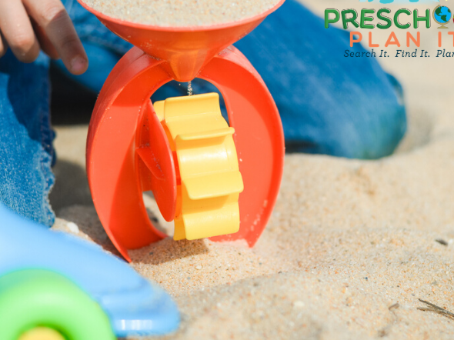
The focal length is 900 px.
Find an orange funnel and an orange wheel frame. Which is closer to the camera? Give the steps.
Orange funnel: pixel (181, 40), depth ≈ 49.6 cm
Orange wheel frame: pixel (134, 132), depth ≈ 57.3 cm
Depths: 49.6 < 57.3
Closer: orange funnel
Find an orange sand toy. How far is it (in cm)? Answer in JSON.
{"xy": [183, 137], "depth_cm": 53.5}
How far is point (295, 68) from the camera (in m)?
0.76
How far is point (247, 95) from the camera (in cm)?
57.7
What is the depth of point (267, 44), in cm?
75.9
